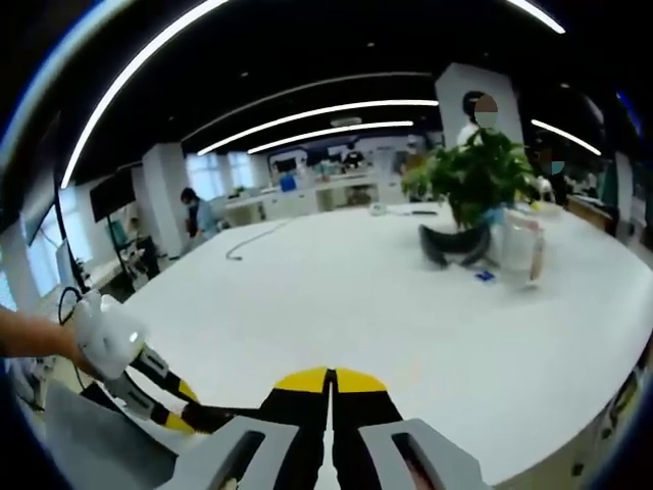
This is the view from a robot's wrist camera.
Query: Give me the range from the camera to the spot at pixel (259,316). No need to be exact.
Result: Around 0.40 metres.
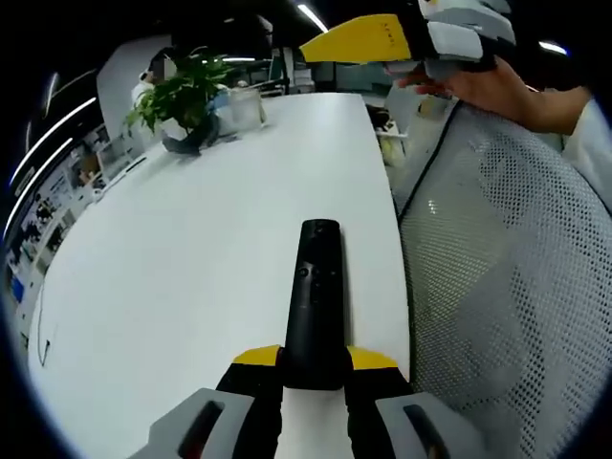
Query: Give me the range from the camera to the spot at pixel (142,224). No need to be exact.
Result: Around 0.25 metres.
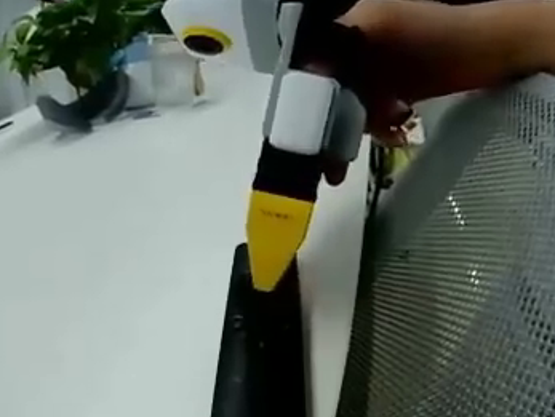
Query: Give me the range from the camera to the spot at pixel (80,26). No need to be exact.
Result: Around 0.48 metres.
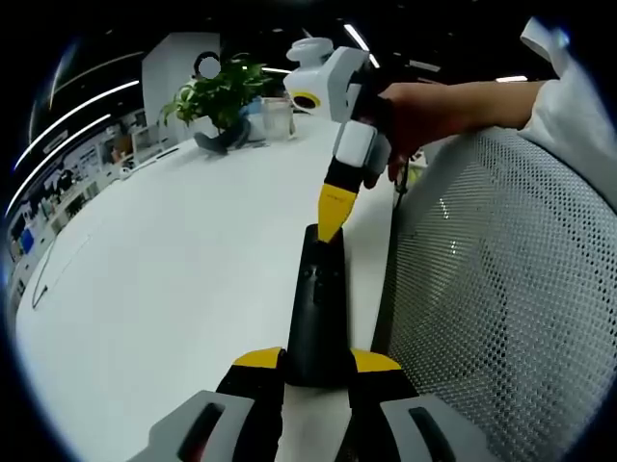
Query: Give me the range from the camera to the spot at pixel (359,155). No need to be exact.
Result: Around 0.12 metres.
